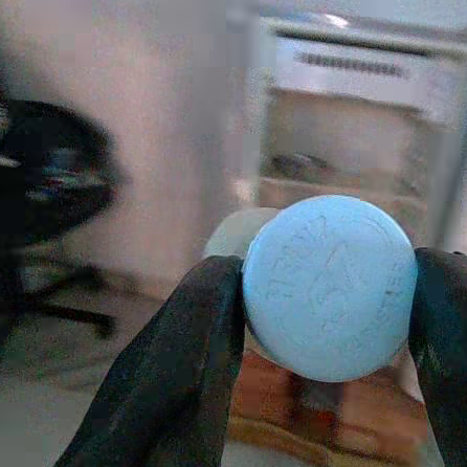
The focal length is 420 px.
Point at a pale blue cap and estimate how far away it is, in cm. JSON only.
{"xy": [330, 286], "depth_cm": 8.9}
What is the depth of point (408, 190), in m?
0.916
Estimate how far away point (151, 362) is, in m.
0.064
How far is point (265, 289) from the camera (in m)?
0.089
